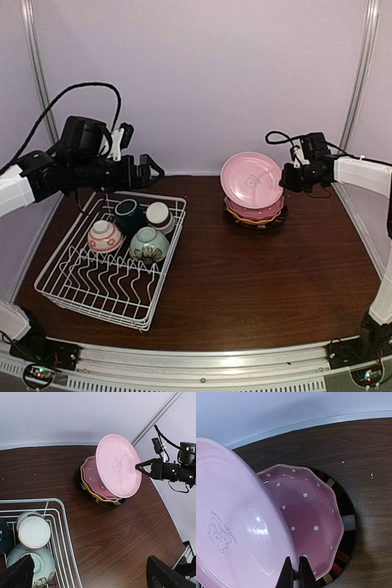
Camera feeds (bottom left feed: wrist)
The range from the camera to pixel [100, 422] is 58.0 cm.
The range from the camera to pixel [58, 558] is 33.4 cm.
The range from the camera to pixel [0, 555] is 25.8 cm.
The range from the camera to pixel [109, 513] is 49.3 cm.
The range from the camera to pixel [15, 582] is 6.0 cm.
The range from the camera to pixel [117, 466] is 43.6 cm.
